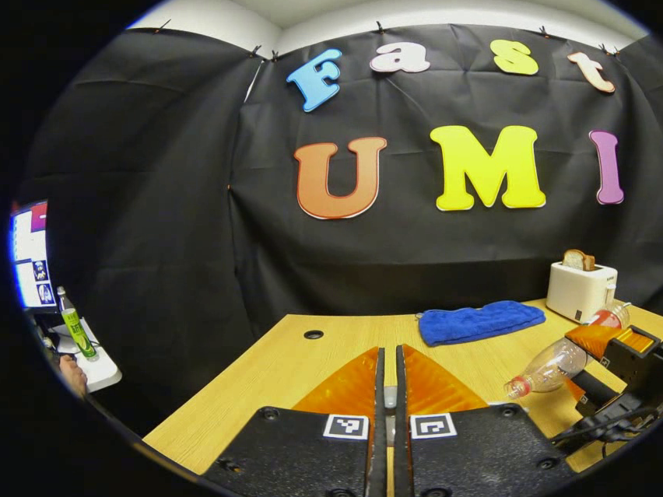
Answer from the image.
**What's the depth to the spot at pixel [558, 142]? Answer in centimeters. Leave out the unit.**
47

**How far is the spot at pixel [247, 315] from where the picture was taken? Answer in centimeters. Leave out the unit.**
86

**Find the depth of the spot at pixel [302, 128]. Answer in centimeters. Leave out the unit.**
82

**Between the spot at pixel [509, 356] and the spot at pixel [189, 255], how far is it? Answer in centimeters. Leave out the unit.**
92

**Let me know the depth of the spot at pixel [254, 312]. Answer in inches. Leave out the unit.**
34

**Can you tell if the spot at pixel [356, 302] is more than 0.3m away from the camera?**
yes

